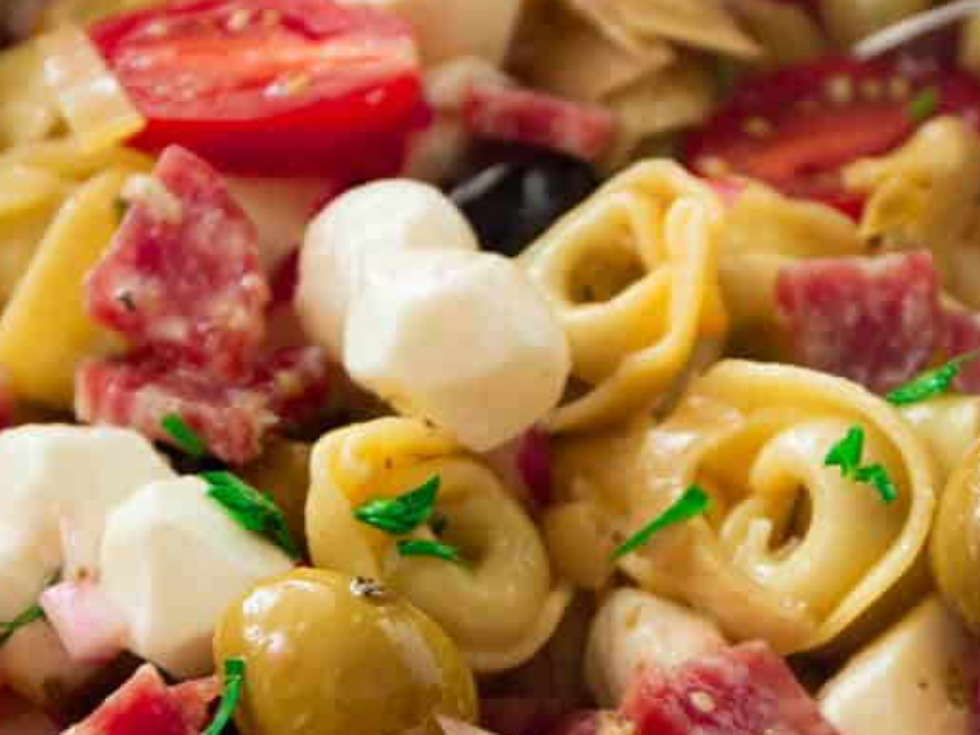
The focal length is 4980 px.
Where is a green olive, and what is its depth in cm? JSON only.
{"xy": [343, 690], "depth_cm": 41.1}
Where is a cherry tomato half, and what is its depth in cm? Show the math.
Position in the image: (270, 81)
Edges: (102, 54), (420, 104)
Size in the image = sqrt((420 - 102)^2 + (104 - 54)^2) = 322 px
True size: about 3.1 cm
Depth = focal length * true size / size in the image = 4980 * 3.1 / 322 = 47.9 cm
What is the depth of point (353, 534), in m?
0.431
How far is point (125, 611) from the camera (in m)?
0.428
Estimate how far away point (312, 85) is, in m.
0.472
